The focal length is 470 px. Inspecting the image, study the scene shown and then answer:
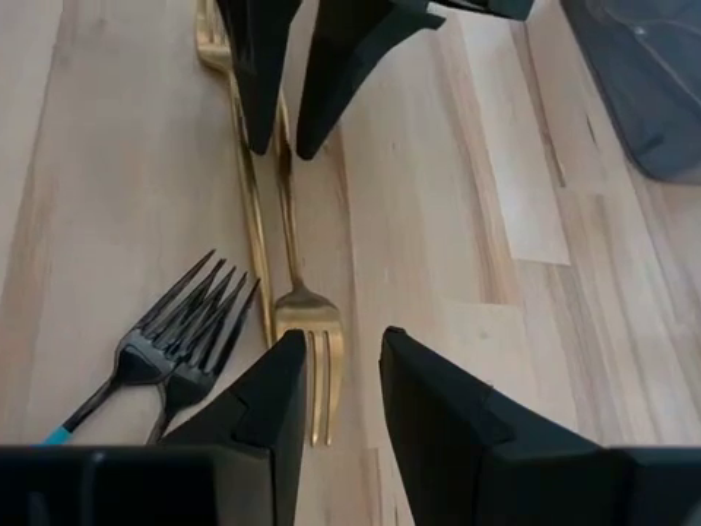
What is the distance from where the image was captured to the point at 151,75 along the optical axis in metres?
0.214

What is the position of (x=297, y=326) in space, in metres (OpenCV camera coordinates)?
(-0.022, 0.026, 0.189)

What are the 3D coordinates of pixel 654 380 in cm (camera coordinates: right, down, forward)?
(16.2, 6.3, 26.8)

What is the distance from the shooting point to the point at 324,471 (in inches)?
7.09

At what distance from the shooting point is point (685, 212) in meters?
0.338

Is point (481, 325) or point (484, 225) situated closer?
point (481, 325)

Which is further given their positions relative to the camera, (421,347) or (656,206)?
(656,206)

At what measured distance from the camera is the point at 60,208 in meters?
0.176

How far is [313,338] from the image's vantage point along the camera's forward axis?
19.5cm

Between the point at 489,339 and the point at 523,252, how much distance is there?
0.059 m

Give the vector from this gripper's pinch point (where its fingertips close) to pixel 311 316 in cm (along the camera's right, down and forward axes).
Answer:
(-1.6, 0.2, 8.2)

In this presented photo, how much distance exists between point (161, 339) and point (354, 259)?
0.093m

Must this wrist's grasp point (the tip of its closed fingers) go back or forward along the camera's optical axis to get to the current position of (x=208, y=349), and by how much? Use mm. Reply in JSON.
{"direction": "forward", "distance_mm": 67}

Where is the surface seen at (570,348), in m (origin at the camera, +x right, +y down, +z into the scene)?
(0.112, 0.044, 0.253)

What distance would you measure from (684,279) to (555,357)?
0.126 meters

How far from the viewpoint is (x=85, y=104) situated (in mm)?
196

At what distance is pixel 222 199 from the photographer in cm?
20.6

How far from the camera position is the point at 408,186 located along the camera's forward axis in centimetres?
25.1

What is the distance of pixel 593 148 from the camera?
32.5 cm

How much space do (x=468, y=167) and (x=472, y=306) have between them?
0.271ft

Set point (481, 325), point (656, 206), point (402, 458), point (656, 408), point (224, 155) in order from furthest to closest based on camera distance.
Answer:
point (656, 206), point (656, 408), point (481, 325), point (224, 155), point (402, 458)

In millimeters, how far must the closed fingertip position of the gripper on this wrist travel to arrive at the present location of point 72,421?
105

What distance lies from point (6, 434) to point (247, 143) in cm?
15.1

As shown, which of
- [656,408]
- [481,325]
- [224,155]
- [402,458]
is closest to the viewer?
[402,458]

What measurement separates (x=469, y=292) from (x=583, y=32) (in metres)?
0.246

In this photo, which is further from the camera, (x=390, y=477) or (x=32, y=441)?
(x=390, y=477)

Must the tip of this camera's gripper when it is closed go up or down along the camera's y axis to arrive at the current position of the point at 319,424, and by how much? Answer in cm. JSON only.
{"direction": "down", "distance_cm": 4.4}
